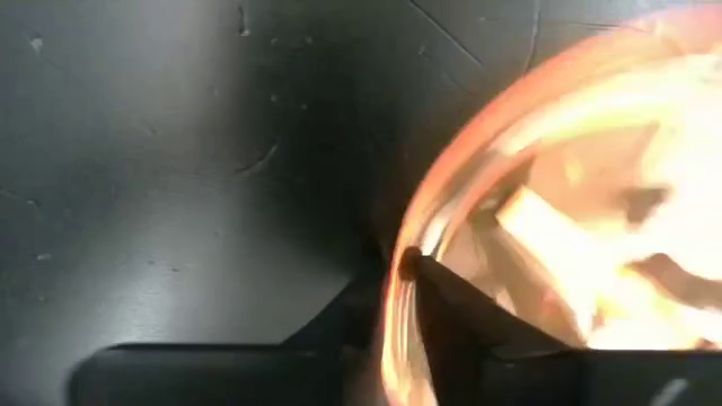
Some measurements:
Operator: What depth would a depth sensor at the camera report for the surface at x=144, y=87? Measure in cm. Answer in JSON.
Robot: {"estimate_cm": 8.0}
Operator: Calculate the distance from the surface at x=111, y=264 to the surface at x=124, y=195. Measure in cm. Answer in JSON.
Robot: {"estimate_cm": 2.1}
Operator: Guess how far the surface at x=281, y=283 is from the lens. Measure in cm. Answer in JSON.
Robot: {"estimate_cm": 11.0}
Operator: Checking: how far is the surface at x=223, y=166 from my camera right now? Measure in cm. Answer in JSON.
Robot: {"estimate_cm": 9.1}
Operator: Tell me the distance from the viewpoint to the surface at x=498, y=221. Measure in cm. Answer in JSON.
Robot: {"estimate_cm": 10.1}
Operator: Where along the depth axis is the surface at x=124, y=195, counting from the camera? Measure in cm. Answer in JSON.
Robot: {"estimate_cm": 8.9}
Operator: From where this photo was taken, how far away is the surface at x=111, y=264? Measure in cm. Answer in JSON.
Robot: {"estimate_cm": 9.5}
